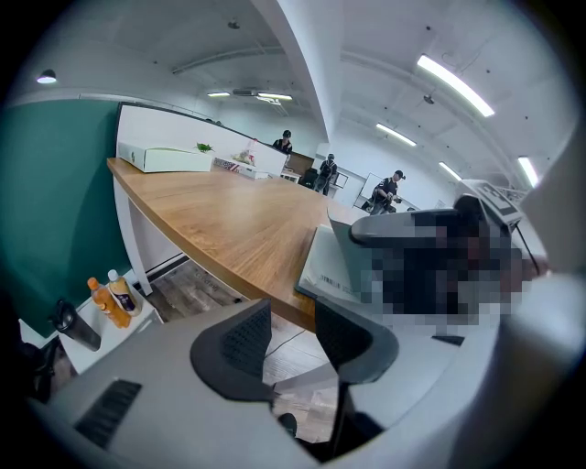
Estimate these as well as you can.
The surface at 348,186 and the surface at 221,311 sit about 204 inches from each other.
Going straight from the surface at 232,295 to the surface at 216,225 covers 33 inches.
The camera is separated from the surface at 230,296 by 33 inches.
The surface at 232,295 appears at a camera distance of 33 inches.
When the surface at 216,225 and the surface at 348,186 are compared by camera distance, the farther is the surface at 348,186.
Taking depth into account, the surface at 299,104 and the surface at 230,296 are 217 inches apart.
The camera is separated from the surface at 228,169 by 23 inches.
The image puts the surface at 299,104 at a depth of 145 inches.
